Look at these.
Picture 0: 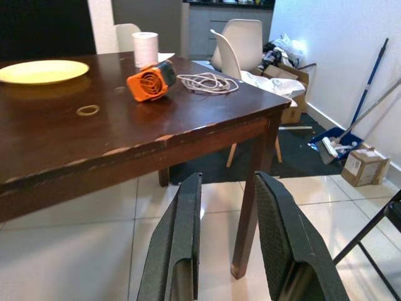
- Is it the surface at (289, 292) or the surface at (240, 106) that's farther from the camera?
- The surface at (240, 106).
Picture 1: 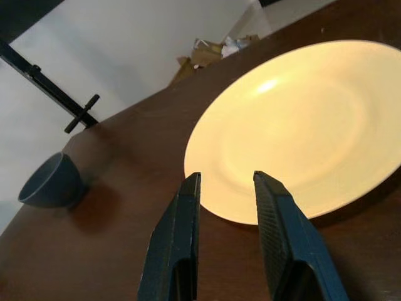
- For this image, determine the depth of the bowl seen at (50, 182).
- 0.384 metres.
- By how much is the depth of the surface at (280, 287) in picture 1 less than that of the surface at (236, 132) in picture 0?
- 0.464 metres.
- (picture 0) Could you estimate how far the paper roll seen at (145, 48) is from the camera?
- 0.805 metres.
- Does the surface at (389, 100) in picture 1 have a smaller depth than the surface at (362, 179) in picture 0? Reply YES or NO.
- YES.
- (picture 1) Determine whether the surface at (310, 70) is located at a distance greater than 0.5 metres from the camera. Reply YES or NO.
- NO.
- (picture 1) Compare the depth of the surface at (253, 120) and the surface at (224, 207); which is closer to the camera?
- The surface at (224, 207).
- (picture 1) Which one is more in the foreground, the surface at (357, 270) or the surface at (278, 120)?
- The surface at (357, 270).
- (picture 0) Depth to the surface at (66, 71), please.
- 0.777 metres.
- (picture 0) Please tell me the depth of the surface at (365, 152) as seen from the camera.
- 1.407 metres.
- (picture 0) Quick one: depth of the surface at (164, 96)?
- 0.617 metres.
